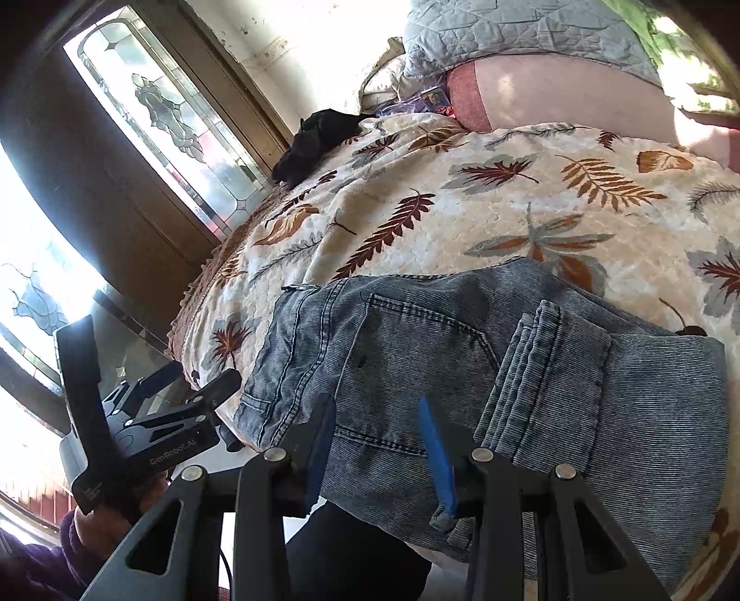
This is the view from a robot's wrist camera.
Operator: Before I do anything, I need to know how wide the back pocket is.
Robot: roughly 0.106 m
Operator: For this photo, is the back pocket or the black cloth at [327, 128] closer to the camera?
Robot: the back pocket
Operator: The blanket at [600, 220] is how far from the back pocket at [410, 351]?
Robot: roughly 0.273 m
